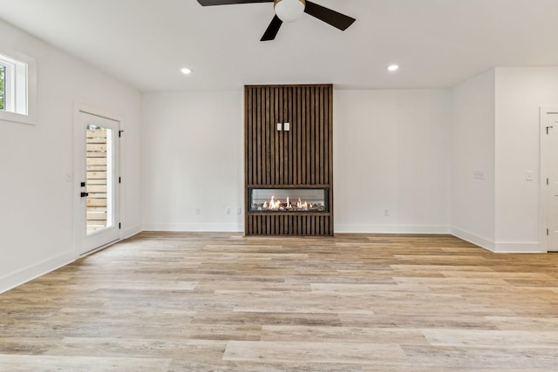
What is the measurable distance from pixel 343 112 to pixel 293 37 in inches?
97.5

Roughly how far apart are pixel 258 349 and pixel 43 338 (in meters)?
1.53

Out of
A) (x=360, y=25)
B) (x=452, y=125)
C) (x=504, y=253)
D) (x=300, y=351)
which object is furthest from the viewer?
(x=452, y=125)

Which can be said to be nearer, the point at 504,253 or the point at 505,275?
the point at 505,275

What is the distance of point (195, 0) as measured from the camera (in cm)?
254

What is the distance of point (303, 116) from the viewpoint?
519 cm

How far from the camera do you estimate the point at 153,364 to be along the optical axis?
1711 millimetres

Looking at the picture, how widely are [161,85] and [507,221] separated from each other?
615 cm

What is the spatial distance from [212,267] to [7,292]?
1982 mm

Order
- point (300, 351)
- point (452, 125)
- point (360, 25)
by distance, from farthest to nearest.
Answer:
point (452, 125) → point (360, 25) → point (300, 351)

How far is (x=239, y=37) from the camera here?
3254 mm

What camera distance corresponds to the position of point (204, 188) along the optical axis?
5602 millimetres

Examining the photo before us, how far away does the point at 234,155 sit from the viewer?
5.56 metres

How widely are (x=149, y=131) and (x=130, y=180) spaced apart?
3.59 ft

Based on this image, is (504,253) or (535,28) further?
(504,253)

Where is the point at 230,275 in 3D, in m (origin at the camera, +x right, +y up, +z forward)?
(-0.55, -1.02, 3.21)

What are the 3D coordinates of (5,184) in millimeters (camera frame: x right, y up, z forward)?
(-2793, 18, 2875)

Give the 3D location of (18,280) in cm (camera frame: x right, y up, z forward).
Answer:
(-273, -99, 295)

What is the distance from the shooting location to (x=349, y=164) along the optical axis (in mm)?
5473

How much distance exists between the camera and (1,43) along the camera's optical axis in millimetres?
2846

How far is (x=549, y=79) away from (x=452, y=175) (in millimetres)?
1955

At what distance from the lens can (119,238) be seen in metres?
4.89

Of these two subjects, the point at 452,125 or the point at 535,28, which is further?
the point at 452,125
